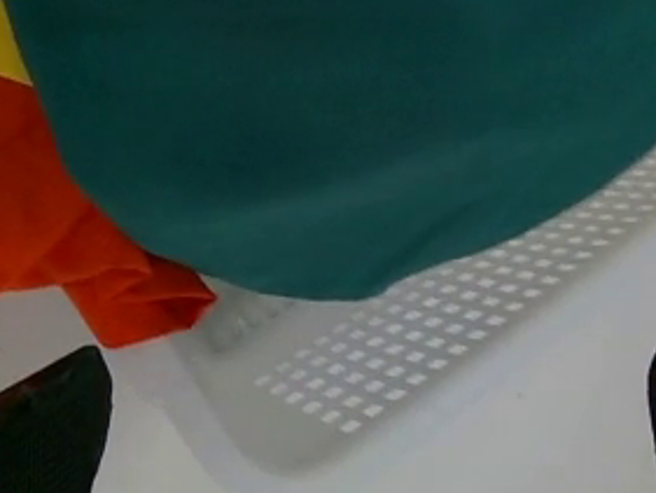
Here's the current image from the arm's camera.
* **pixel (75,363) vs pixel (106,78) nearer:** pixel (75,363)
* **pixel (577,337) vs pixel (127,50) farther:** pixel (577,337)
* **pixel (512,75) depth from viewpoint:** 8.0 inches
